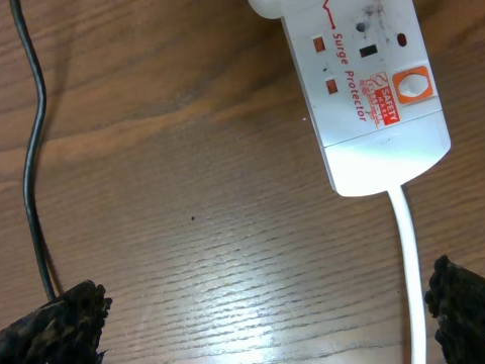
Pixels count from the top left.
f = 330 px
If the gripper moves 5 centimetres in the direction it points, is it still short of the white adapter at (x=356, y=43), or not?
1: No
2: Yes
2

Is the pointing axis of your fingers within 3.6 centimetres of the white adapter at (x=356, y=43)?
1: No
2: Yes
1

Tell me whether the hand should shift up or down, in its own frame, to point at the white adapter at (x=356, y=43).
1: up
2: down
1

